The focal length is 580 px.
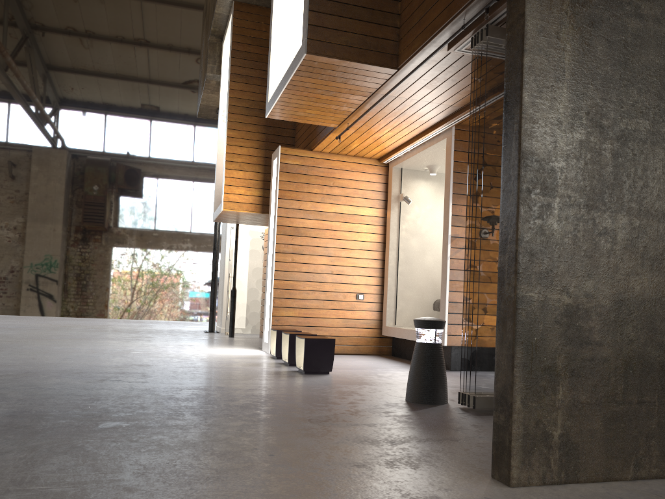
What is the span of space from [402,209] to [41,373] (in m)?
5.56

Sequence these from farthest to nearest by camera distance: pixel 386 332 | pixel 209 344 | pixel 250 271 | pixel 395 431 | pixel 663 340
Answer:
pixel 250 271
pixel 209 344
pixel 386 332
pixel 395 431
pixel 663 340

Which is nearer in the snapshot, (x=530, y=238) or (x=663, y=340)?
(x=530, y=238)

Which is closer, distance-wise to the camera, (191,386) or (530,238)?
(530,238)

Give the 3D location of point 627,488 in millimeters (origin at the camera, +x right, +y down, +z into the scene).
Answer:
(1321, 945, 2580)

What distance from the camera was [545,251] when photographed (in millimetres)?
2605

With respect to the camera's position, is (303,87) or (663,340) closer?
(663,340)

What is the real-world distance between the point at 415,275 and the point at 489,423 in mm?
5110

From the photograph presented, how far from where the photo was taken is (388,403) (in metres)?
4.58

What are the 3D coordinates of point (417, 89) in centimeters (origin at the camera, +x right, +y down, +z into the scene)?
(89, -199, 606)

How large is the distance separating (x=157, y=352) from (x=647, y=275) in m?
6.47

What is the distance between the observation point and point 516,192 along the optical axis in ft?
8.50

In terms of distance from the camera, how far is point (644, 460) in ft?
8.97

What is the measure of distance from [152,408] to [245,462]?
1455 mm

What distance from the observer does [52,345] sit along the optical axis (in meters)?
8.08

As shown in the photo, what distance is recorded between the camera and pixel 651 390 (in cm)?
276

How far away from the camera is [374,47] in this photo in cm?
553

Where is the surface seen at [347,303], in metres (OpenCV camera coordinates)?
(0.23, 0.39, 8.79)

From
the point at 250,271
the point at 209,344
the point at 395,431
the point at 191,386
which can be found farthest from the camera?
the point at 250,271

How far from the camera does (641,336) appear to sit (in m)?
2.75

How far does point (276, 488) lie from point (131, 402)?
6.94 feet

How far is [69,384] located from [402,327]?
4.89m

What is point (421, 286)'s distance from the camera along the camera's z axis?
896cm
